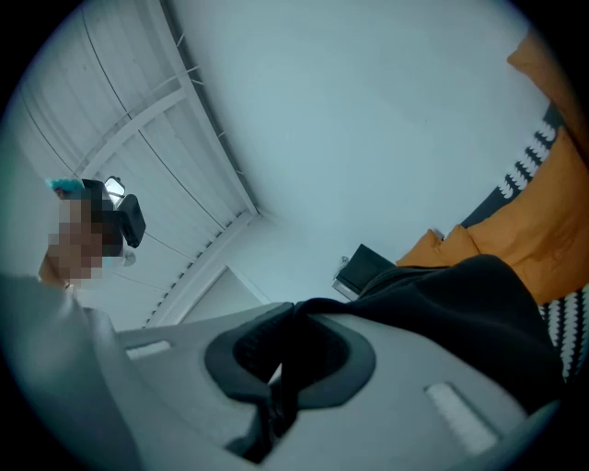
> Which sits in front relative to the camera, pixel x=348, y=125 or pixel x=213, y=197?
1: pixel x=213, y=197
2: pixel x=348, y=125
2
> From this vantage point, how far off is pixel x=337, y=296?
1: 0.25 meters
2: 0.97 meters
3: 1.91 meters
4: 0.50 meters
3
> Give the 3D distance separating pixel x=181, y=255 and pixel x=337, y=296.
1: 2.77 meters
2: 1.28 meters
1
